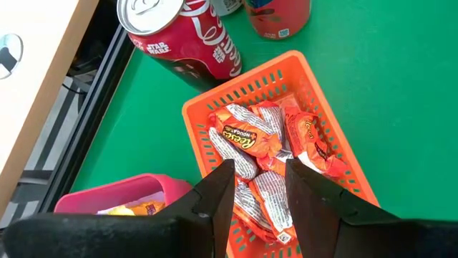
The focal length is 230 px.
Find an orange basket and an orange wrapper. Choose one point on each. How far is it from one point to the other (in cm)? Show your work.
Orange basket: at (282, 79), depth ~ 21.1 cm
Orange wrapper: at (248, 132), depth ~ 20.9 cm
Difference in the image plane ~ 5.7 cm
Depth difference = 21.1 - 20.9 = 0.2 cm
Distance = sqrt(difference in the image plane**2 + depth difference**2) = sqrt(5.7**2 + 0.2**2) = 5.7 cm
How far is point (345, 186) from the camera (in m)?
0.18
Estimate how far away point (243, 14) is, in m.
0.27
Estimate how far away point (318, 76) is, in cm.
23.4
